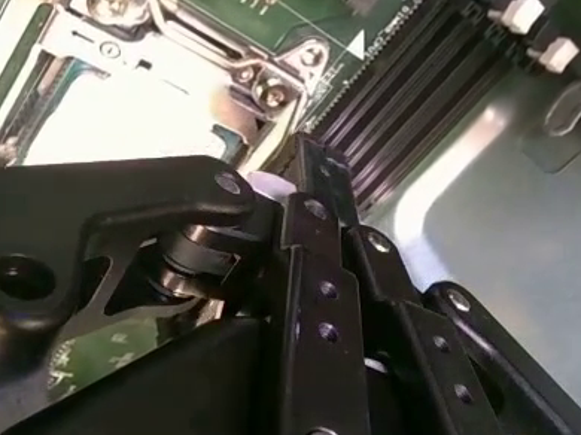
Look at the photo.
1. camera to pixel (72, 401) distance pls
0.064 m.
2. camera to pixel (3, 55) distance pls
0.126 m.
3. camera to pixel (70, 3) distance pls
0.120 m.
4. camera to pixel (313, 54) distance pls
0.149 m.
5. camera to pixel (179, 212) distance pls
0.096 m.
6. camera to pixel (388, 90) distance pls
0.164 m.
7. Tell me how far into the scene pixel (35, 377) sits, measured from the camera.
0.069 m.
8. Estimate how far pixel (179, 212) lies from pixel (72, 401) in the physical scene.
0.038 m.
